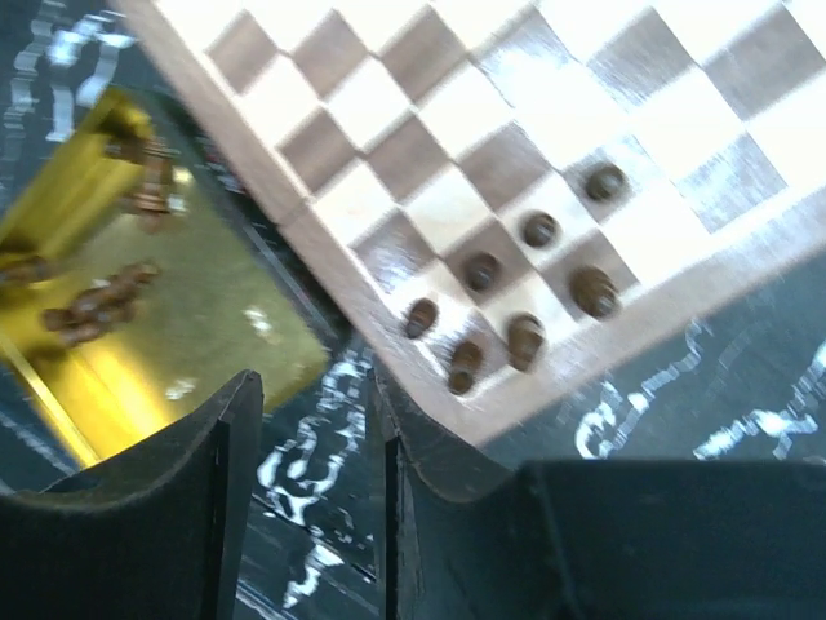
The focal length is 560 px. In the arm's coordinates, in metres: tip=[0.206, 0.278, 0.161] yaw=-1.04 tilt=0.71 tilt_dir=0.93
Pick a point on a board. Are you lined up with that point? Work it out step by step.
Board: pixel (666, 123)
Going straight down, the gripper lands at: (402, 295)
Error right in the picture ≈ 0.104 m
Error up in the picture ≈ 0.074 m
Picture right, in the arm's axes = (cos(yaw), sin(yaw)) = (cos(-1.04), sin(-1.04)) = (0.506, -0.862)
Picture up, in the arm's axes = (-sin(yaw), cos(yaw)) = (0.862, 0.506)
Move = error right · picture right + error up · picture up = 0.104 · (0.506, -0.862) + 0.074 · (0.862, 0.506) = (0.116, -0.052) m
Goal = tip + move = (0.206, 0.278) + (0.116, -0.052) = (0.322, 0.226) m
Length of the move = √(0.116² + (-0.052)²) = 0.127 m
Lined up (within 0.02 m)? 0.127 ≥ 0.02, so no
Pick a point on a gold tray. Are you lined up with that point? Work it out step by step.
Gold tray: pixel (218, 323)
Going straight down, the gripper lands at: (402, 295)
Error right in the picture ≈ -0.111 m
Error up in the picture ≈ -0.027 m
Picture right, in the arm's axes = (cos(yaw), sin(yaw)) = (cos(-1.04), sin(-1.04)) = (0.506, -0.862)
Picture up, in the arm's axes = (-sin(yaw), cos(yaw)) = (0.862, 0.506)
Move = error right · picture right + error up · picture up = -0.111 · (0.506, -0.862) + (-0.027) · (0.862, 0.506) = (-0.079, 0.082) m
Goal = tip + move = (0.206, 0.278) + (-0.079, 0.082) = (0.127, 0.360) m
Length of the move = √((-0.079)² + 0.082²) = 0.114 m
Lined up (within 0.02 m)? 0.114 ≥ 0.02, so no
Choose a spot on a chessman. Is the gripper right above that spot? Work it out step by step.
Chessman: pixel (100, 309)
Going straight down, the gripper lands at: (402, 295)
Error right in the picture ≈ -0.182 m
Error up in the picture ≈ -0.020 m
Picture right, in the arm's axes = (cos(yaw), sin(yaw)) = (cos(-1.04), sin(-1.04)) = (0.506, -0.862)
Picture up, in the arm's axes = (-sin(yaw), cos(yaw)) = (0.862, 0.506)
Move = error right · picture right + error up · picture up = -0.182 · (0.506, -0.862) + (-0.020) · (0.862, 0.506) = (-0.109, 0.147) m
Goal = tip + move = (0.206, 0.278) + (-0.109, 0.147) = (0.097, 0.425) m
Length of the move = √((-0.109)² + 0.147²) = 0.183 m
Lined up (within 0.02 m)? 0.183 ≥ 0.02, so no
